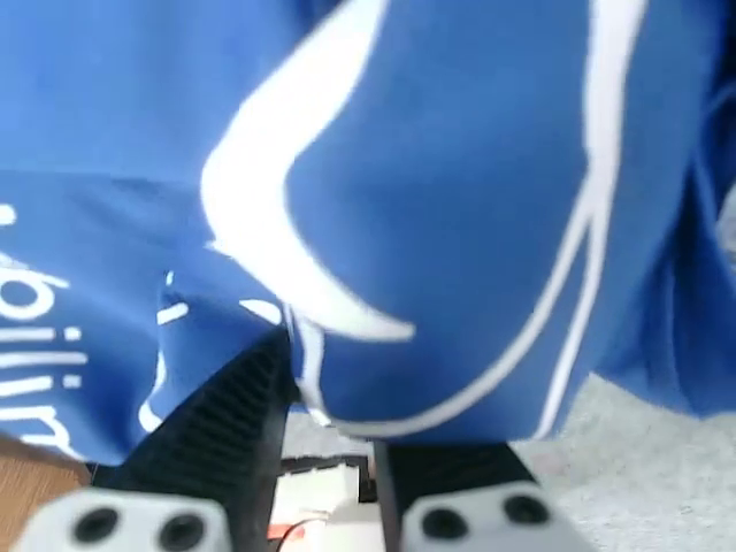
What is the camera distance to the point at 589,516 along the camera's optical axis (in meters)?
0.293

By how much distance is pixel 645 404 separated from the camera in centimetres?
19.3

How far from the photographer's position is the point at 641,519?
0.292m

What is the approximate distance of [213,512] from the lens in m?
0.074

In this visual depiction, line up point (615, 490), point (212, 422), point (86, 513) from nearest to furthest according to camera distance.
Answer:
point (86, 513), point (212, 422), point (615, 490)

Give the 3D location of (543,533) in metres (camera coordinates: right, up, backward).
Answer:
(0.025, -0.036, -0.072)

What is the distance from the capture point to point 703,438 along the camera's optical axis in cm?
21.6

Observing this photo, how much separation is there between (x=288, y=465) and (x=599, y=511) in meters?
0.172

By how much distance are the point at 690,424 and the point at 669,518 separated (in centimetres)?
12.1

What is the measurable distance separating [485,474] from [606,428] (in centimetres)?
14.9

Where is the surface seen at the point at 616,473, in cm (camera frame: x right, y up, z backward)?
(11.9, -9.5, -24.5)

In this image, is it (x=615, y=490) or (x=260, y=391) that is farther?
(x=615, y=490)

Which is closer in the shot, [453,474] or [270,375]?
[453,474]

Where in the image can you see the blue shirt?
(437,207)

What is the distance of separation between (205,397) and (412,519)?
4.7cm

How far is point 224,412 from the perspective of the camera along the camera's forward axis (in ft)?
0.322

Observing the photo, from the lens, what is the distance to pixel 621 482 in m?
0.252

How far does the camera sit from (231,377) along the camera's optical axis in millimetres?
107
